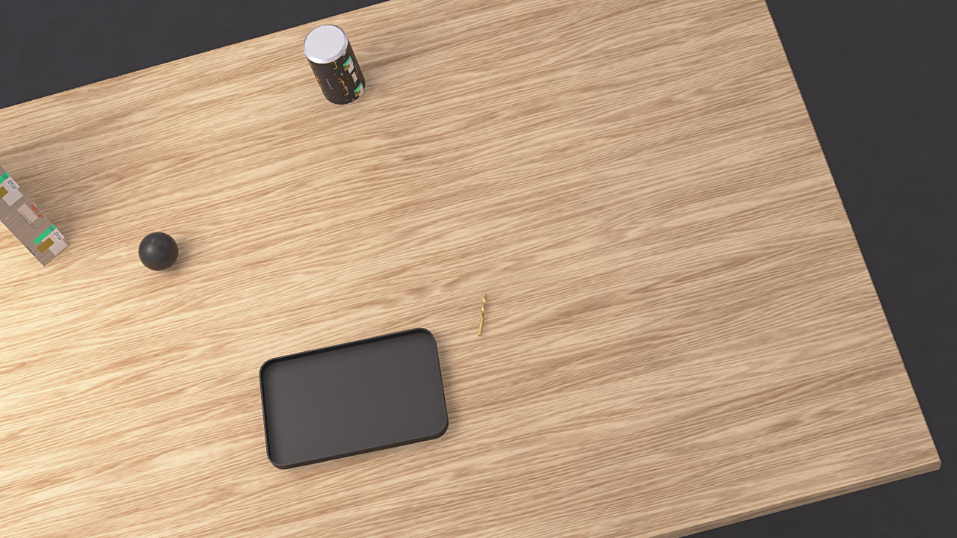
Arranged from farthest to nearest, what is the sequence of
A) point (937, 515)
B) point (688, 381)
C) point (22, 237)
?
point (937, 515)
point (22, 237)
point (688, 381)

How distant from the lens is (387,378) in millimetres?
2093

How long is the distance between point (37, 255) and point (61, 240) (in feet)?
0.13

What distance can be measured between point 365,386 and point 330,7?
1316 millimetres

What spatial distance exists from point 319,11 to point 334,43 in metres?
1.03

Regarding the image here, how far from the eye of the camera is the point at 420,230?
2187 millimetres

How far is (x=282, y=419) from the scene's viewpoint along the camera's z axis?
6.861 ft

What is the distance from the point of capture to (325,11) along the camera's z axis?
3193mm

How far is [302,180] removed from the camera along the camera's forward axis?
225.3 cm

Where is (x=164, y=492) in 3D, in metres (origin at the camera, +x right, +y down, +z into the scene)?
(-0.424, 0.302, 2.076)

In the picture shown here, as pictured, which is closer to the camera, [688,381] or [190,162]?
[688,381]

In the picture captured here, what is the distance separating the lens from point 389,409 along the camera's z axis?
2.07 metres

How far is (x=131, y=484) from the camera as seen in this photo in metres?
2.09

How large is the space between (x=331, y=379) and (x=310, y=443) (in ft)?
0.31

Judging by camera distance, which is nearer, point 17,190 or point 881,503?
point 17,190

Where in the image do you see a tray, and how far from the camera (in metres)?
(352, 398), 2.089 metres

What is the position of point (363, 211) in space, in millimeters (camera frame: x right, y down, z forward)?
(-165, -82, 2214)

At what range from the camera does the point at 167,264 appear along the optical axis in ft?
7.19
